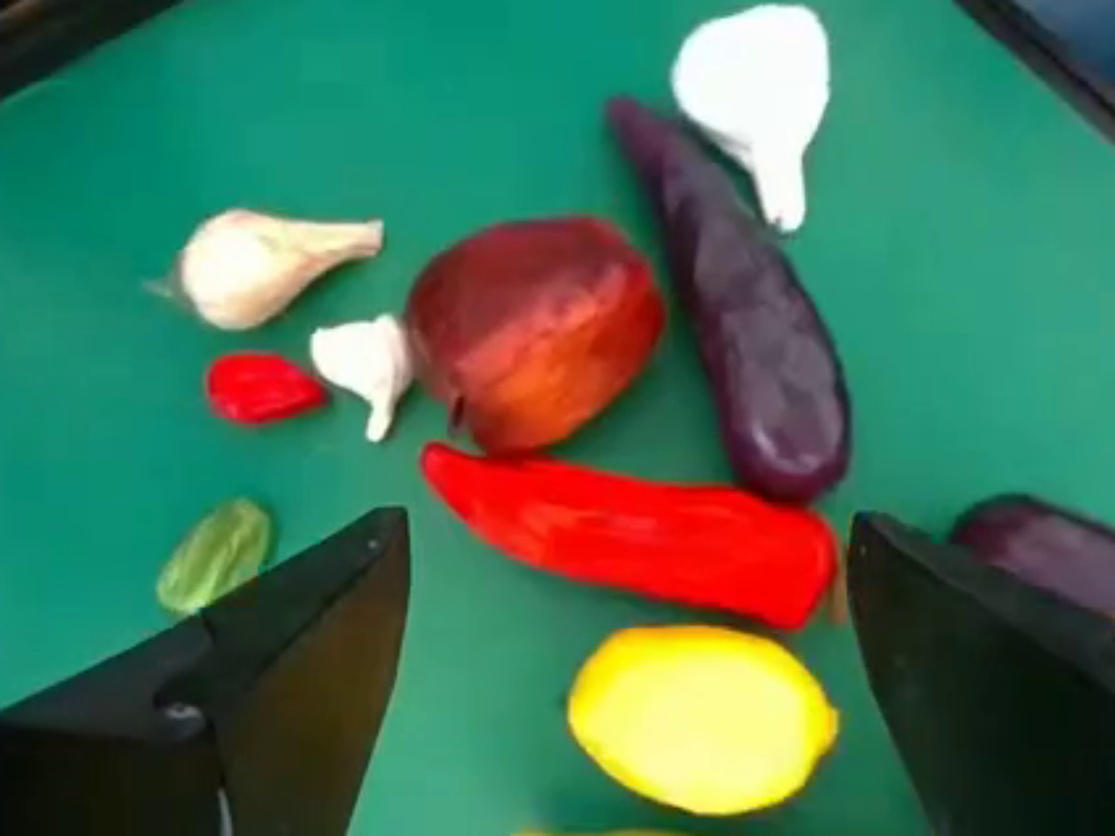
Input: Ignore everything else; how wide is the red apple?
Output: 7.2 centimeters
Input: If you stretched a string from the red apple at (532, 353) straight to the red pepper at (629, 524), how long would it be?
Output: 5.6 centimeters
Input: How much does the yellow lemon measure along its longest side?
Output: 6.7 centimeters
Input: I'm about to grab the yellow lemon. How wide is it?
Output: 4.6 centimeters
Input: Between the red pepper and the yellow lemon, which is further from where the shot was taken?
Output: The red pepper
